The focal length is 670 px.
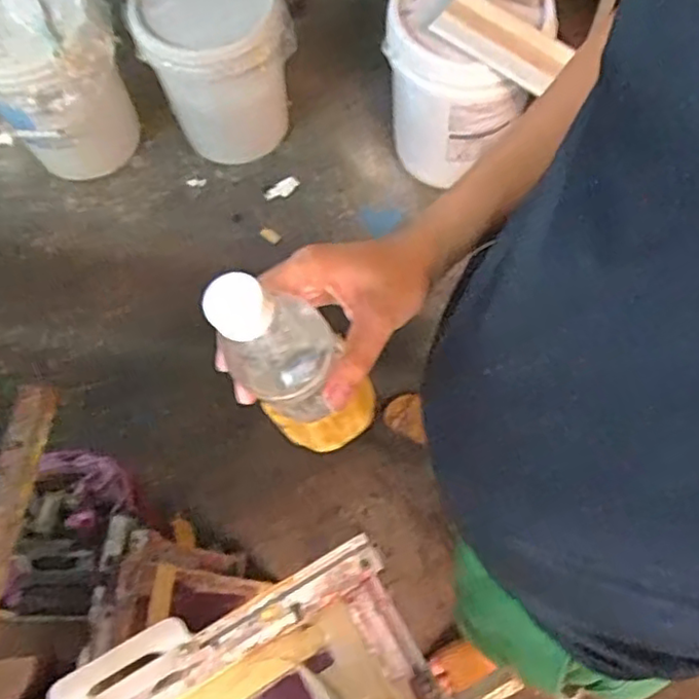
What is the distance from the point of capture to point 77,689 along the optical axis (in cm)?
57.5

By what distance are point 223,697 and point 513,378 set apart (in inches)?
17.84

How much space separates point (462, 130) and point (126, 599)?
105.4 centimetres

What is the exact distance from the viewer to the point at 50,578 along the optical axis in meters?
1.02

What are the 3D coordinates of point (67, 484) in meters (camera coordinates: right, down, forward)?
(-0.460, 0.221, 1.119)

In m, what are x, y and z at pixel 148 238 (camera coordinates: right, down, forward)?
(-0.471, -0.260, 1.598)

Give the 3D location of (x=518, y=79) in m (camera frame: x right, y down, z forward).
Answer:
(0.321, -0.512, 1.264)

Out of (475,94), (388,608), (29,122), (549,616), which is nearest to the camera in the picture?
(549,616)

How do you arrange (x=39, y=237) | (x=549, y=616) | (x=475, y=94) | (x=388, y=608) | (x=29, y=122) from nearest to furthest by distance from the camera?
(x=549, y=616), (x=388, y=608), (x=475, y=94), (x=29, y=122), (x=39, y=237)

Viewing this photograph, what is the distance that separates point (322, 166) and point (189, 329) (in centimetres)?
50.8

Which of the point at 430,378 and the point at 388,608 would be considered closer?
the point at 430,378

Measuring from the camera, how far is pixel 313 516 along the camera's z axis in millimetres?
1338

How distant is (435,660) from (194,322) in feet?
2.77

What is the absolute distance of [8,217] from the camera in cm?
152.9

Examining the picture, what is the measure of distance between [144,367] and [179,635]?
943 millimetres

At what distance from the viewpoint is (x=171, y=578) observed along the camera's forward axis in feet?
3.01

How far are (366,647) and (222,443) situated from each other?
0.89 metres

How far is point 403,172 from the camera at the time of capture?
5.387ft

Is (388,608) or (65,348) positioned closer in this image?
(388,608)

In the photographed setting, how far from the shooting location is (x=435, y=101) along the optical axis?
50.69 inches

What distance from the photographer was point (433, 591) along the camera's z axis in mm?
1289

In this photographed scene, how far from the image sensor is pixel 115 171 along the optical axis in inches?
62.34

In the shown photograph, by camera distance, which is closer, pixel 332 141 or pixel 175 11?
pixel 175 11
